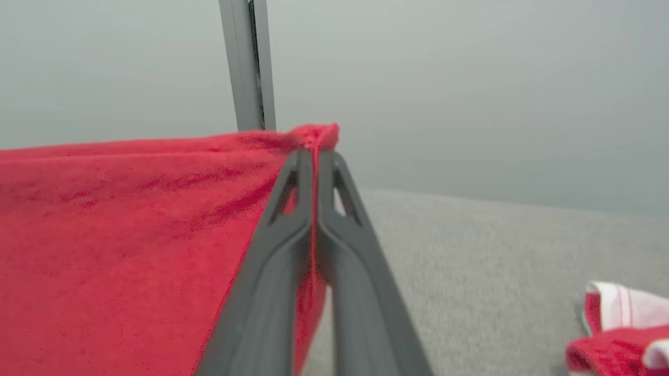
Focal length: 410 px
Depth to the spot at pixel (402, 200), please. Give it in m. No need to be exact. 0.34 metres
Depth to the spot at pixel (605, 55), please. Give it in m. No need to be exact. 0.47 metres
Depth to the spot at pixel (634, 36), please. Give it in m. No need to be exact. 0.45 metres
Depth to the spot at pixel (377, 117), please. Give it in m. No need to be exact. 0.58 metres
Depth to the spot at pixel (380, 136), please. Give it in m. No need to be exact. 0.60 metres
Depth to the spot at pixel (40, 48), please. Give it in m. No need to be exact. 0.61 metres
